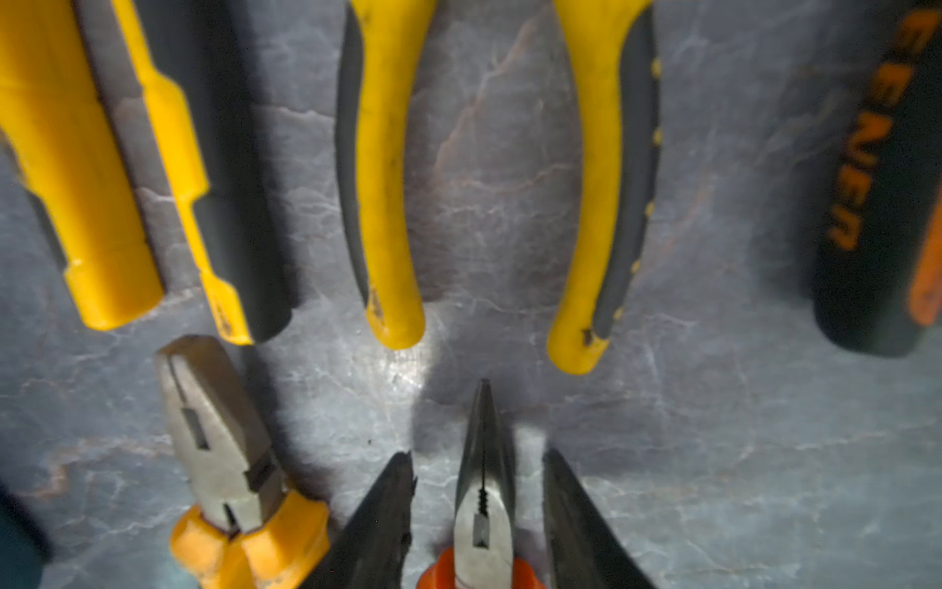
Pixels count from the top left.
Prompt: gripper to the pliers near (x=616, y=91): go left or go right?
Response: right

